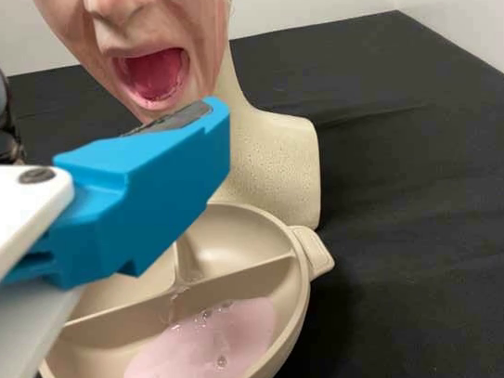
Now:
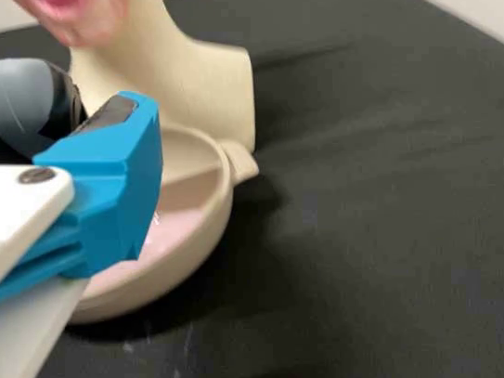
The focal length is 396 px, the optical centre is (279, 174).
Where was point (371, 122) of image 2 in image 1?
[443, 205]
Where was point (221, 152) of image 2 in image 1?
[294, 240]
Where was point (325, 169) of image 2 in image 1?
[398, 259]
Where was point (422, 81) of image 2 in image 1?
[495, 160]
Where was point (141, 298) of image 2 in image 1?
out of view
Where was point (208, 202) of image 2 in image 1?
[277, 292]
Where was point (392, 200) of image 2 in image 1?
[479, 308]
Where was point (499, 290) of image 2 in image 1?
out of view
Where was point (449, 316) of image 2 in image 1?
out of view
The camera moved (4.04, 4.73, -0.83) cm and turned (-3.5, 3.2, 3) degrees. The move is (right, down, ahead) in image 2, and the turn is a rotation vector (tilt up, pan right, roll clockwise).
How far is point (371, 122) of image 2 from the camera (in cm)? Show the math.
In image 1: (443, 205)
Lens distortion: small
Without the rotation = (443, 205) rotated by (3.5, -3.2, -3) degrees = (418, 173)
Parallax in y = 173 - 122 = 51 px
Pixels from centre = 173 - 174 = -1 px
Depth = (focal length * move down - pixels from centre * move ahead) / parallax = (396 * 4.73 - (-1) * (-0.83)) / 51 = (1873.08 - 0.83) / 51 = 1872.25 / 51 = 36.7 cm
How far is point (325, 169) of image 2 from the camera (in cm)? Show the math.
In image 1: (398, 259)
Lens distortion: small
Without the rotation = (398, 259) rotated by (3.5, -3.2, -3) degrees = (377, 227)
Parallax in y = 227 - 169 = 58 px
Pixels from centre = 227 - 174 = 53 px
Depth = (focal length * move down - pixels from centre * move ahead) / parallax = (396 * 4.73 - 53 * (-0.83)) / 58 = (1873.08 - (-43.99)) / 58 = 1917.07 / 58 = 33.1 cm
